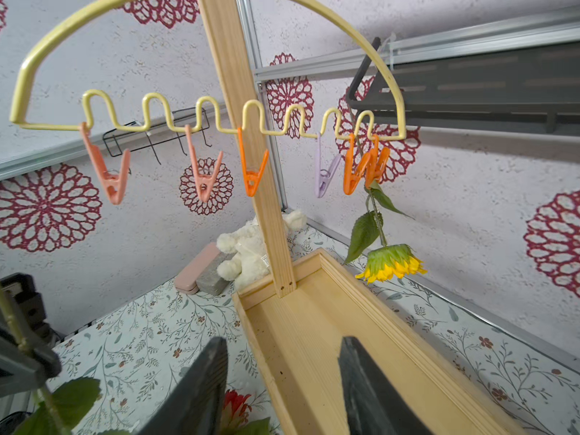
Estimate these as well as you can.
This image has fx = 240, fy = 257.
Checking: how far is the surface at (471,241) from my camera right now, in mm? approximately 463 millimetres
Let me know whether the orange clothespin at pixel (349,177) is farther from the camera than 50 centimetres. no
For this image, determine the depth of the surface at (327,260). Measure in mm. approximately 573 millimetres
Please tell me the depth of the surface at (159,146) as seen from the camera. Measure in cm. approximately 62.4 centimetres
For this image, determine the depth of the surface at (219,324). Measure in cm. approximately 53.0 centimetres
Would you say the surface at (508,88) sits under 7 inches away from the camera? no
